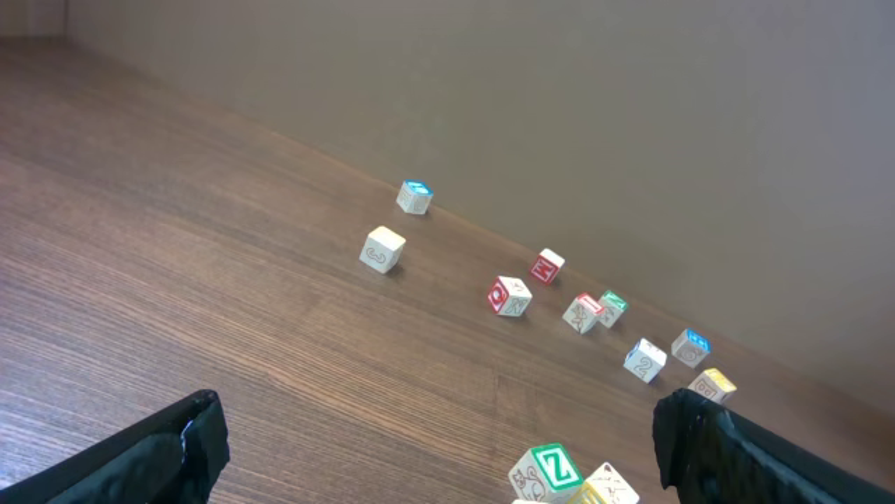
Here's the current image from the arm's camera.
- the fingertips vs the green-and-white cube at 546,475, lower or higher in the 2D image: higher
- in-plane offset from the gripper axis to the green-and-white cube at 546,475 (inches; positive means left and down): [-2.4, +6.9]
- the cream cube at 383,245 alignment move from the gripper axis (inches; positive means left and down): [+2.4, +4.4]
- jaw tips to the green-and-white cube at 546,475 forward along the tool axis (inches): 4.8
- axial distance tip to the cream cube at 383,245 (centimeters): 31.9
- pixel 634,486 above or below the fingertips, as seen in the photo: below
